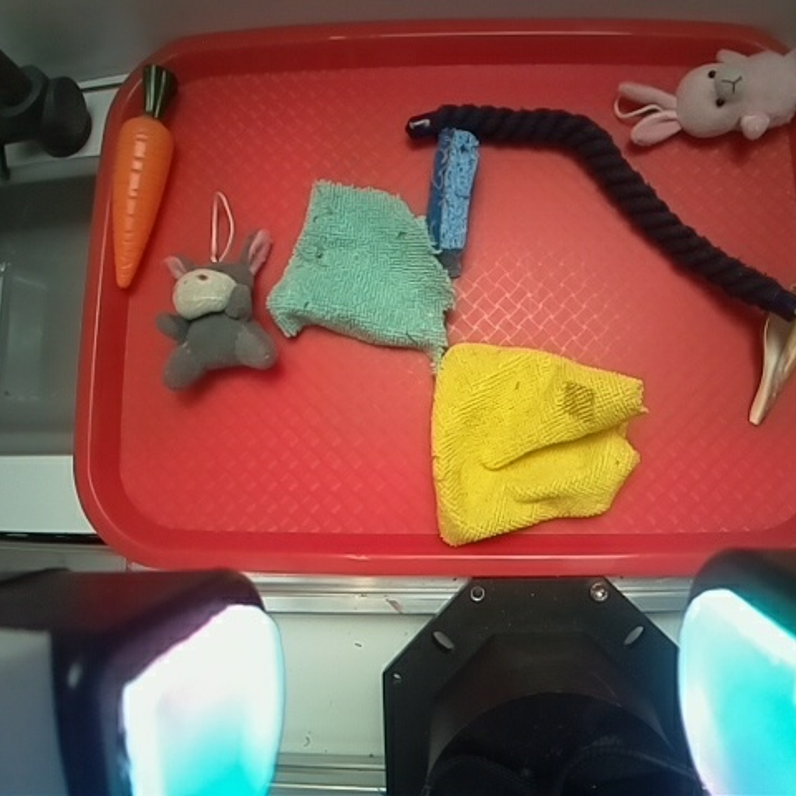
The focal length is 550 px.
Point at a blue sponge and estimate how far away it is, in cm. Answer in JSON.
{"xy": [450, 181], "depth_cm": 28.6}
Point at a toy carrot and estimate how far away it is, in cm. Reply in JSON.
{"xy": [140, 165], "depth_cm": 29.1}
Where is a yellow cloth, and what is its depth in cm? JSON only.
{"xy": [521, 440], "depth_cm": 26.9}
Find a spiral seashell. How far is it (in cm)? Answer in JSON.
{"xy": [791, 339], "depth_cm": 27.5}
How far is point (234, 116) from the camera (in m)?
0.31
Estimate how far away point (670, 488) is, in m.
0.29
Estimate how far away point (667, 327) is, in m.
0.29
